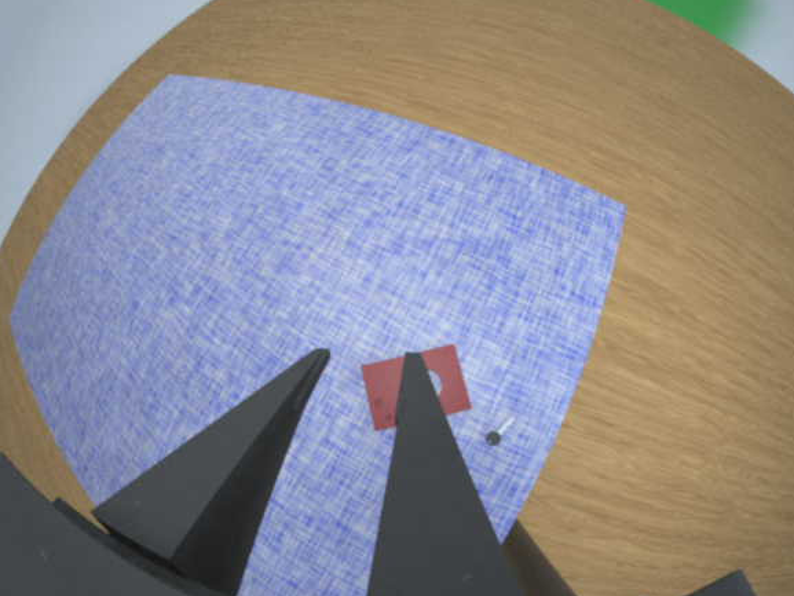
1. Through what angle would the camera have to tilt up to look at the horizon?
Roughly 71°.
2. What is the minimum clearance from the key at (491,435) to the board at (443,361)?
Roughly 0.036 metres.
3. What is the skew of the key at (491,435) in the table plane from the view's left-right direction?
Roughly 49°.
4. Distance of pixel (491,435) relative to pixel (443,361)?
Roughly 0.106 metres.
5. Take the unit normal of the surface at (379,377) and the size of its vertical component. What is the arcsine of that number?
Roughly 90°.
